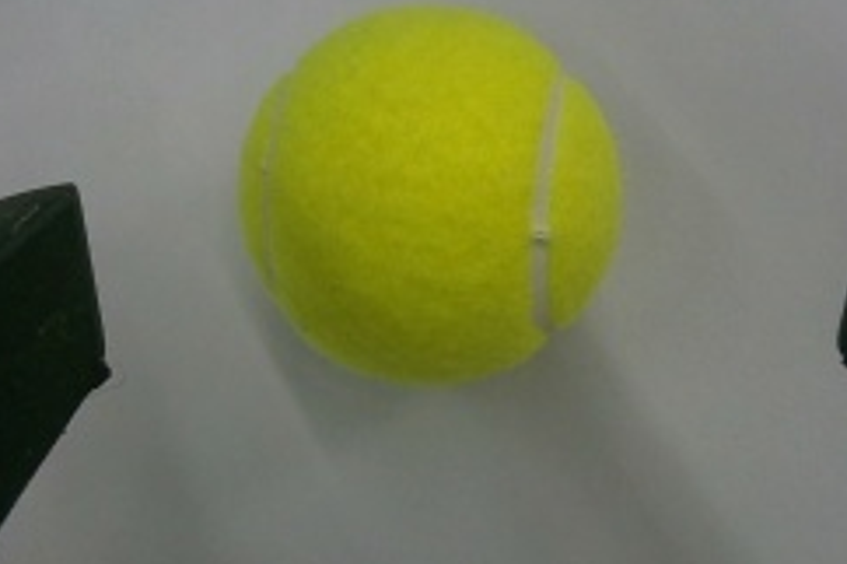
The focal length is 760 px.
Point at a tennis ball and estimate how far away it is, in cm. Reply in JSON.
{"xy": [435, 180], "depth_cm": 10.8}
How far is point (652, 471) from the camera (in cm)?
15.5
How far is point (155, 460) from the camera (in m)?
0.159
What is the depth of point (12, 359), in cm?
7.2
